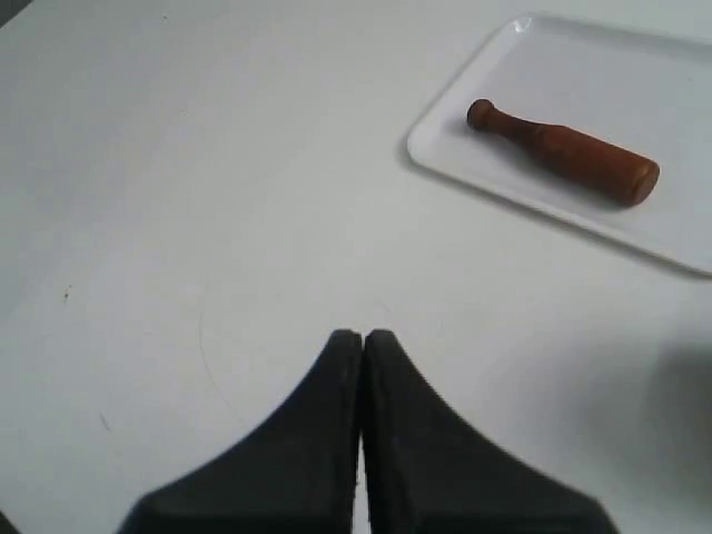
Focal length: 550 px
<question>which is nearer, the point at <183, 134> or the point at <591, 328></question>
<answer>the point at <591, 328></answer>
<question>which is nearer, the point at <433, 352> or the point at <450, 175></question>
<answer>the point at <433, 352></answer>
<question>which is nearer, the point at <343, 66> or the point at <544, 67></question>
<answer>the point at <544, 67></answer>
<question>What distance separates the point at <635, 470> from the camera (m)?</question>
<answer>0.287 meters</answer>
